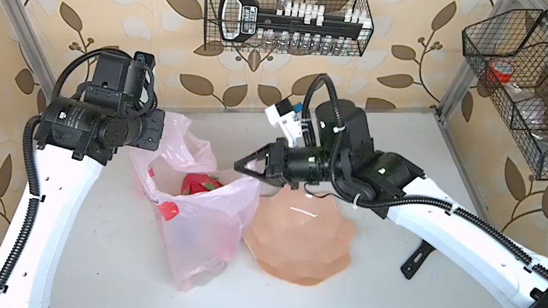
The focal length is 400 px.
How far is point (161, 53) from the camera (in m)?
1.114
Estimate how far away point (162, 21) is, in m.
1.028
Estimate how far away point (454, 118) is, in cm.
123.4
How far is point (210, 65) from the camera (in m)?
1.137
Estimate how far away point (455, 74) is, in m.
1.159
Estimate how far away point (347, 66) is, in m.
1.135
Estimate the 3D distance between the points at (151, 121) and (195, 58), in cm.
53.8
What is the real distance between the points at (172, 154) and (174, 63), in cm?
49.4
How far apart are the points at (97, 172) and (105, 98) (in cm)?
9.8
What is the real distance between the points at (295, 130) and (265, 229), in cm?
33.0
